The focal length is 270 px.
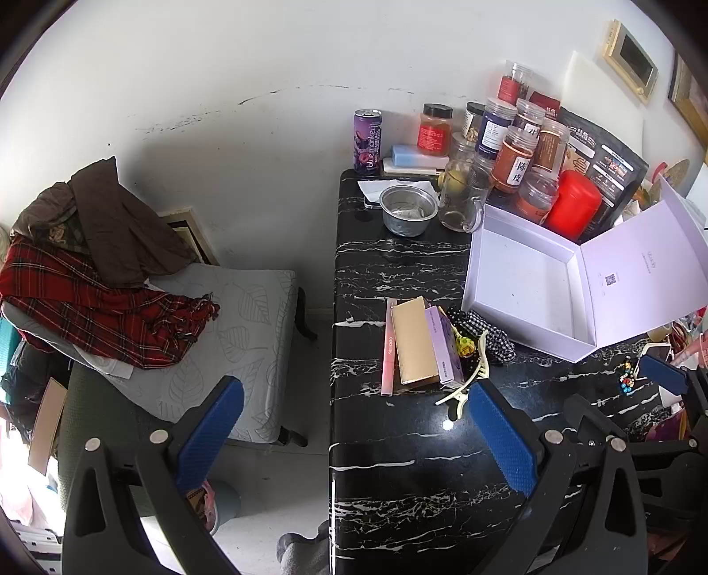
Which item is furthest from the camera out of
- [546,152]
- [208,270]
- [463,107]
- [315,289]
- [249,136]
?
[315,289]

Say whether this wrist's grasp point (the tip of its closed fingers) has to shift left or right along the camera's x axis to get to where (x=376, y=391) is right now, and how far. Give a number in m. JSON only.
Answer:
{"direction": "right", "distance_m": 0.029}

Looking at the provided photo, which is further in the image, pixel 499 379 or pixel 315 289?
pixel 315 289

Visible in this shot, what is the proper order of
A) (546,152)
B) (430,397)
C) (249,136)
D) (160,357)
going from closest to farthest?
(430,397)
(546,152)
(249,136)
(160,357)

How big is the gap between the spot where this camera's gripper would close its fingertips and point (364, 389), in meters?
0.200

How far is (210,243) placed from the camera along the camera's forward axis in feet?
2.550

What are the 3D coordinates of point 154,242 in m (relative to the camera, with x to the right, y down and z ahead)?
(-0.532, -0.151, 0.574)

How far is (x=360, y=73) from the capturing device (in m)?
0.391

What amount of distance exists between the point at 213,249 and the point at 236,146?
391mm

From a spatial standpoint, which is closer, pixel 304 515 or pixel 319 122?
pixel 319 122

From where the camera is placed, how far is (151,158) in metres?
0.493

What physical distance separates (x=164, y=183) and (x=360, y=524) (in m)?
0.851

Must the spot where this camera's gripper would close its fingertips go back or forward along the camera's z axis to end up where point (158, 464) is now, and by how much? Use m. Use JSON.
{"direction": "back", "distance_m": 0.079}

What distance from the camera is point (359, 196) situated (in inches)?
20.11

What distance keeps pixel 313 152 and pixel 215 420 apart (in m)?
0.598

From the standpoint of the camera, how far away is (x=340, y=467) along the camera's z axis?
0.869ft

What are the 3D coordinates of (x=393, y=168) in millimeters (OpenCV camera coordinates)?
(85, -273, 520)

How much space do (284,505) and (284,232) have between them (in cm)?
96.6

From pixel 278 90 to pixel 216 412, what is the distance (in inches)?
22.78

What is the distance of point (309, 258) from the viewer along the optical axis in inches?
33.25

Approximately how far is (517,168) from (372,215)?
0.281 m

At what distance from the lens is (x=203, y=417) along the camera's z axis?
77 millimetres

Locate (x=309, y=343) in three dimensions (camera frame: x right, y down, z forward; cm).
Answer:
(-18.4, 18.8, 112.9)

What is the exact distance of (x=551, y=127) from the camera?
0.315 m

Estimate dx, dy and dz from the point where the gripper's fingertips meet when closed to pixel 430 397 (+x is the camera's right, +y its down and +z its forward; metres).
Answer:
(0.095, 0.086, 0.177)

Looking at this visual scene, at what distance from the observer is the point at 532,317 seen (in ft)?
1.183

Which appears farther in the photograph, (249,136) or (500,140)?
(249,136)
